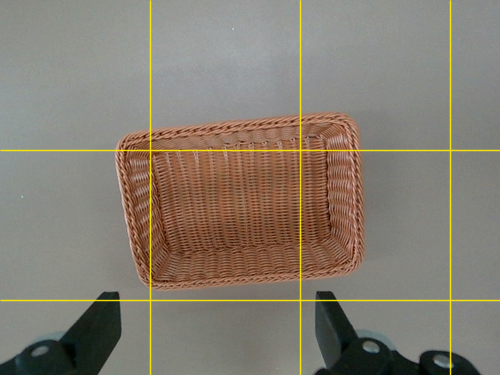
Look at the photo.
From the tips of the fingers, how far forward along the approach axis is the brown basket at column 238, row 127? approximately 303 mm
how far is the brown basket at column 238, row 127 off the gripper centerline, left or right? 8 mm to the right
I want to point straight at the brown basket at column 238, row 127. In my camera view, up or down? up
